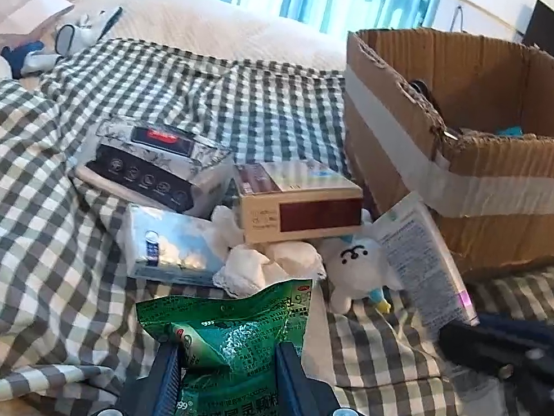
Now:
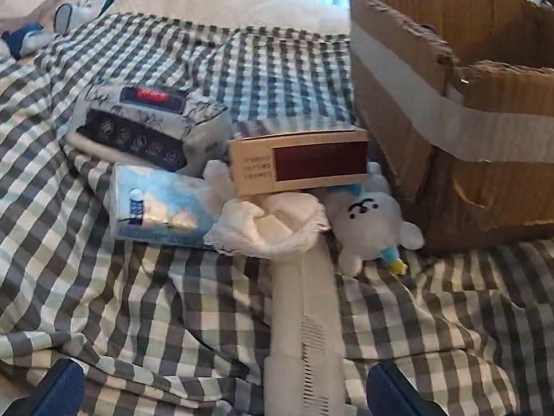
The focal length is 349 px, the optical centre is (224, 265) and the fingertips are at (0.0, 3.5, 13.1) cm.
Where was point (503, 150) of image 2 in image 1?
[482, 207]
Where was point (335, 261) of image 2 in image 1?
[328, 300]
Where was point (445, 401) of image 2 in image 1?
out of view
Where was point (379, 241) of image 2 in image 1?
[367, 284]
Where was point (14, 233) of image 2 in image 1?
[38, 270]
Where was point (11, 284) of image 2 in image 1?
[40, 320]
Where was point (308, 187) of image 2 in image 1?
[308, 238]
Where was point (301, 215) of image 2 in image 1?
[303, 265]
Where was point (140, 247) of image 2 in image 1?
[153, 284]
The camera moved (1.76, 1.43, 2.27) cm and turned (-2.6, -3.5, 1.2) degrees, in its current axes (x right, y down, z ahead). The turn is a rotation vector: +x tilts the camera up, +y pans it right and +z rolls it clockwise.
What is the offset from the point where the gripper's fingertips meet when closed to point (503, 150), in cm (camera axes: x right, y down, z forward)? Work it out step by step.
Same point in image 1: (482, 207)
Lens distortion: too large to triangulate
Depth by eye ≈ 12.7 cm
Right of the camera ≈ 14.2 cm
Down from the camera ≈ -5.8 cm
From the fingertips = (right, down, depth) - fingertips = (14.2, -5.8, 12.7) - (0.0, 3.5, 13.1) = (14.2, -9.3, -0.4) cm
Between the fingers? no
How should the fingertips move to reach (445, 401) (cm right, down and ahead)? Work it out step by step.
Same point in image 1: out of view, so can't triangulate
Depth by eye ≈ 15.4 cm
Right of the camera ≈ 12.3 cm
Down from the camera ≈ 7.6 cm
From the fingertips = (right, down, depth) - fingertips = (12.3, 7.6, 15.4) - (0.0, 3.5, 13.1) = (12.3, 4.1, 2.3) cm
Between the fingers? no
